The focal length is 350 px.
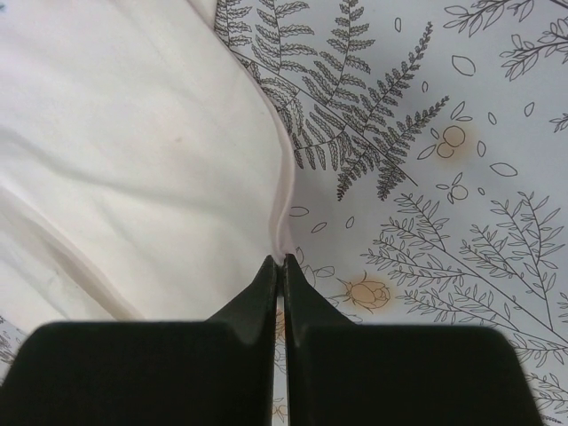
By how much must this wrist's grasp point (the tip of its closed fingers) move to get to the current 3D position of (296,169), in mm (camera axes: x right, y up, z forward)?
(7, 41, 13)

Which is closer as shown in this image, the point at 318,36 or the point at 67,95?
the point at 318,36

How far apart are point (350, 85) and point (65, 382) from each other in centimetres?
14.1

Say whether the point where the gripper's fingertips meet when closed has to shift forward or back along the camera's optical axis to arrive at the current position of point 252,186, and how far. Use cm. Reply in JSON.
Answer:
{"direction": "forward", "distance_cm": 1.9}

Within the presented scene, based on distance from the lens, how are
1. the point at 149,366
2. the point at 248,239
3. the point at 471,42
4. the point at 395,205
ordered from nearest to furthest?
the point at 149,366 → the point at 471,42 → the point at 395,205 → the point at 248,239

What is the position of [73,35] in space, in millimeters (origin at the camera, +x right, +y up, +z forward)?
(-100, 86, 163)

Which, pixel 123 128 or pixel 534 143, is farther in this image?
pixel 123 128

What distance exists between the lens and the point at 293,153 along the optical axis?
15.8 cm

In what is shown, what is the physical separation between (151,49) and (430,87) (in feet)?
0.404

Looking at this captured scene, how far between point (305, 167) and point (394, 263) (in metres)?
0.062

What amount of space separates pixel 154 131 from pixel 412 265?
0.459 ft

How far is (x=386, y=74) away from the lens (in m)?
0.140

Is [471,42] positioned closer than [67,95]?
Yes

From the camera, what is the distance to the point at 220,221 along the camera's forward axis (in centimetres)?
17.9

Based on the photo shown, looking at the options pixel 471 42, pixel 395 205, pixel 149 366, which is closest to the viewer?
pixel 149 366

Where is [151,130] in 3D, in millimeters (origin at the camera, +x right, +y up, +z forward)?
(-65, 42, 170)

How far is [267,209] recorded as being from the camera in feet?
0.560

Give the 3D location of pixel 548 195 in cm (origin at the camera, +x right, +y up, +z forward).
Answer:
(10.8, 0.9, 14.1)

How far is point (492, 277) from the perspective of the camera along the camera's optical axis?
0.158m

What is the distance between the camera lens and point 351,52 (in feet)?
0.461

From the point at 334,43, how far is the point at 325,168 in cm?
5.2

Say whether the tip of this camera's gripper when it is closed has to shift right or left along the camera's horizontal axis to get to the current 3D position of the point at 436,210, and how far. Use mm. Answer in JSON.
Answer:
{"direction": "right", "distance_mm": 69}

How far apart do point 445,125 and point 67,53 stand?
177 mm

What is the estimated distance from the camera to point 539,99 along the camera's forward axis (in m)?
0.131

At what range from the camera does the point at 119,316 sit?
0.683ft

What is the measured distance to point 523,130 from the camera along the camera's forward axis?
5.33 inches

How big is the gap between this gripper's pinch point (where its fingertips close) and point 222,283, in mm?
54
